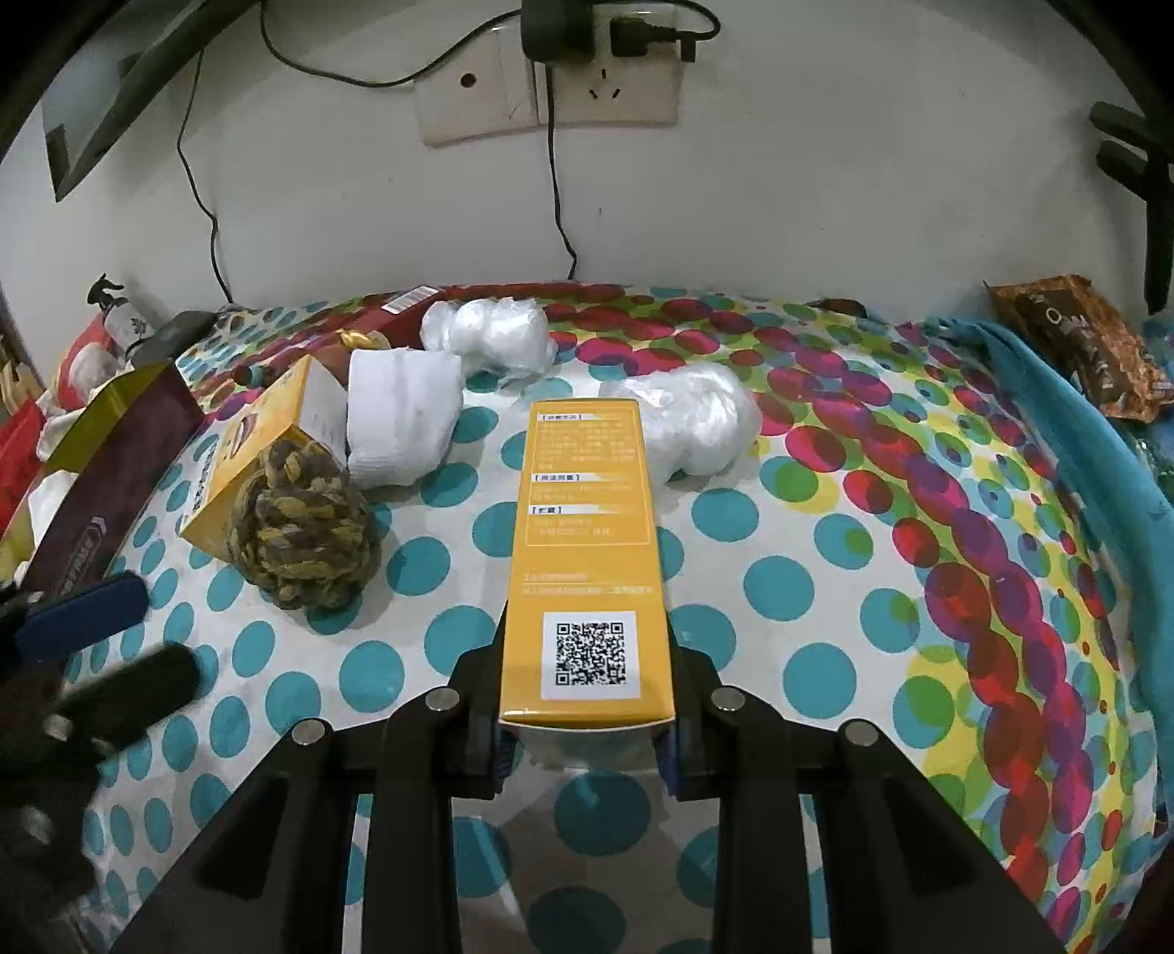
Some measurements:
1. Would carrying the folded white cloth at (400, 419) to the long yellow box at (588, 558) move it farther from the camera or closer to the camera?
Closer
2. If the robot picked up the long yellow box at (588, 558), would it need to carry it left or right to reach the folded white cloth at (400, 419)?
Left
3. To get to the long yellow box at (588, 558), must the ball at (301, 522) move right or left in the picture?
Right
4. Hey, quick question: would the long yellow box at (588, 558) be narrow enough for the gripper if the fingers open to 1 centimeter? True or false?
False
